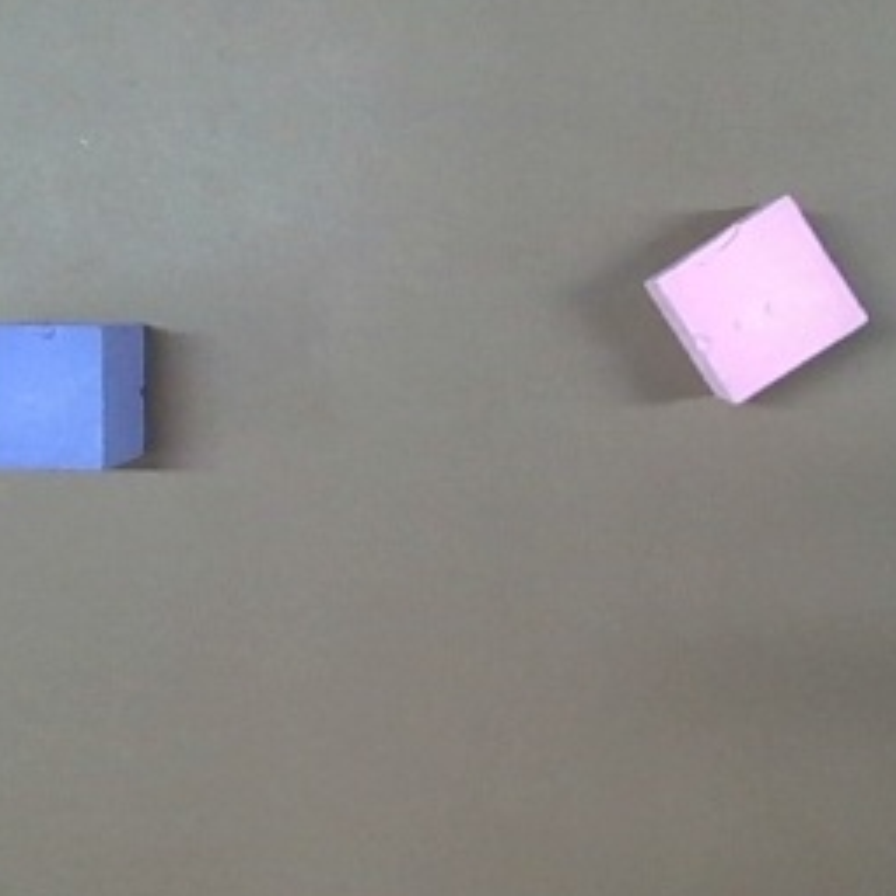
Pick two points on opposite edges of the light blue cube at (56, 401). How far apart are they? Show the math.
True span ≈ 6.2 cm
Edges: (56, 323), (56, 470)
Span in the image = 470 − 323 = 147 px
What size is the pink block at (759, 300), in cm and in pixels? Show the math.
True span ≈ 6.4 cm
Edges: (688, 346), (826, 258)
Span in the image = √((826 − 688)² + (346 − 258)²) = 164 px
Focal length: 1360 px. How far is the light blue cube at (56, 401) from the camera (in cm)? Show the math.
Depth = focal length × true span ÷ span in the image = 1360 × 6.2 ÷ 147 = 57.4 cm
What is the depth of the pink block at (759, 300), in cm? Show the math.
Depth = focal length × true span ÷ span in the image = 1360 × 6.4 ÷ 164 = 53.1 cm
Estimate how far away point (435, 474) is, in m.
0.613
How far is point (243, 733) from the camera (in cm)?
63.5
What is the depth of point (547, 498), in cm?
61.2
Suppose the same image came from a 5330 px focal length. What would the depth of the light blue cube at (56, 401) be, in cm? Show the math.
Depth = focal length × true span ÷ span in the image = 5330 × 6.2 ÷ 147 = 224.8 cm
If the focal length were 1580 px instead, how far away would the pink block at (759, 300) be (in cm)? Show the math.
Depth = focal length × true span ÷ span in the image = 1580 × 6.4 ÷ 164 = 61.7 cm
